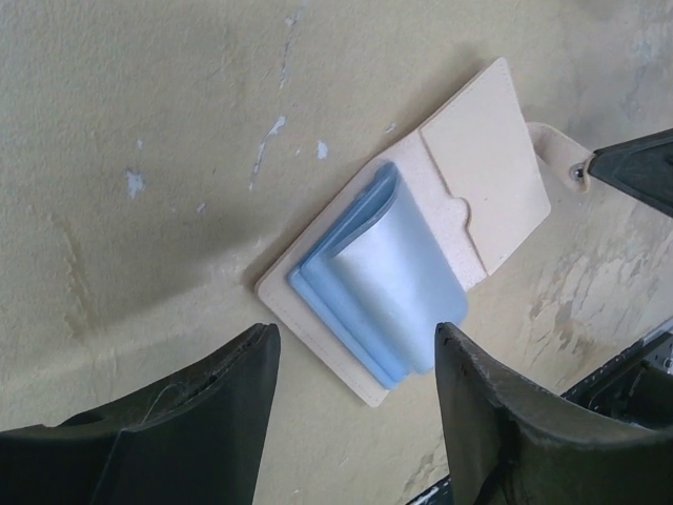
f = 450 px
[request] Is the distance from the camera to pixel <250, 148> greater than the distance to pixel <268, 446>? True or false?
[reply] False
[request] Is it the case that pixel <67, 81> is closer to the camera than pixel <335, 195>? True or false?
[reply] True
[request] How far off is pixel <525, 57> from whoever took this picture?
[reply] 239 mm
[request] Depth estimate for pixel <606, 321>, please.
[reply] 399 mm
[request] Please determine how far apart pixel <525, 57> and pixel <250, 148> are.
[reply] 167 mm
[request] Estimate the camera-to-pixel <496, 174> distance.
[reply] 237 mm
